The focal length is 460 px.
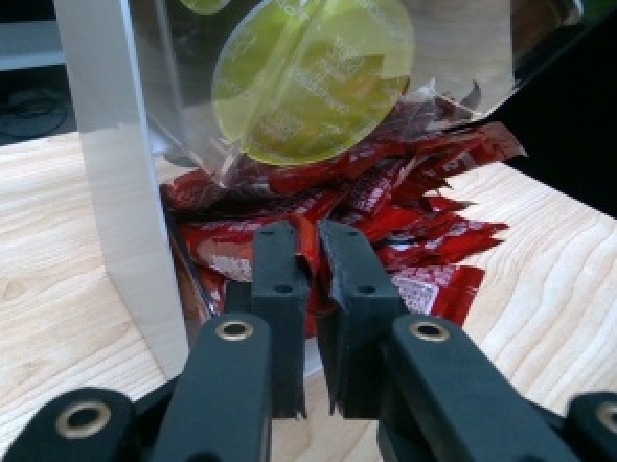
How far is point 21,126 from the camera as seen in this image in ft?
5.194

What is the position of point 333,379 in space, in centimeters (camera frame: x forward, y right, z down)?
(8.5, 0.4, 2.8)

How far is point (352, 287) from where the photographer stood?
0.265ft

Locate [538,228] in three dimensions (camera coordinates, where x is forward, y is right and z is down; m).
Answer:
(0.374, 0.178, -0.001)

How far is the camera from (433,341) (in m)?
0.071

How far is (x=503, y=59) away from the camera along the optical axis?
0.146 meters

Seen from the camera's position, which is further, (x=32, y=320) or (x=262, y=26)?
(x=32, y=320)

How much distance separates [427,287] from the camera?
16.2 cm

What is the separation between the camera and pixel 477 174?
0.431 m

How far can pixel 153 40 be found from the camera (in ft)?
0.411

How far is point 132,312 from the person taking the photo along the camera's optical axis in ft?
0.774

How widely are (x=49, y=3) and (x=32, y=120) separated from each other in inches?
16.84

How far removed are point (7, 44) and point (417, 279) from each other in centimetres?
169.5

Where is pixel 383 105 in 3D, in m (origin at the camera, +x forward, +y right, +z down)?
(0.132, 0.021, -0.035)

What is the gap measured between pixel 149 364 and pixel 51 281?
87 mm

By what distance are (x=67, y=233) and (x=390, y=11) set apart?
26.0cm

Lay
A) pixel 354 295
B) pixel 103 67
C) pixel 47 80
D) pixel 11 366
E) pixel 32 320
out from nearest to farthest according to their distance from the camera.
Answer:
pixel 354 295 < pixel 103 67 < pixel 11 366 < pixel 32 320 < pixel 47 80

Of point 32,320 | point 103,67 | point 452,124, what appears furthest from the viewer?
point 32,320

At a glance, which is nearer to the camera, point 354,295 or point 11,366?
point 354,295

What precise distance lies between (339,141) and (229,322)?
7.9 centimetres

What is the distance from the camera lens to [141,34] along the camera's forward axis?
0.128 metres

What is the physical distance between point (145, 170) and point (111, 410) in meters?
0.103

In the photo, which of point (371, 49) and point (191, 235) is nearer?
point (371, 49)
